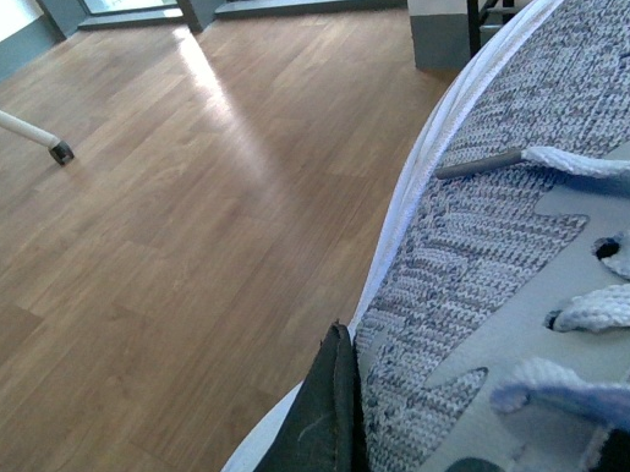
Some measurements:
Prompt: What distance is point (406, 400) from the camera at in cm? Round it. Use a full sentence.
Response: Point (406, 400) has a depth from the camera of 7 cm.

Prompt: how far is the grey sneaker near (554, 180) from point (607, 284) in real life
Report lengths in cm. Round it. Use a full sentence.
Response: Point (607, 284) and the grey sneaker near (554, 180) are 2 cm apart.

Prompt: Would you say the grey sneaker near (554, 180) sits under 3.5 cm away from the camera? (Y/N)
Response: N

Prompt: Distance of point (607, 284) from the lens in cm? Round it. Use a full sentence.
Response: Looking through the camera, point (607, 284) is about 7 cm away.

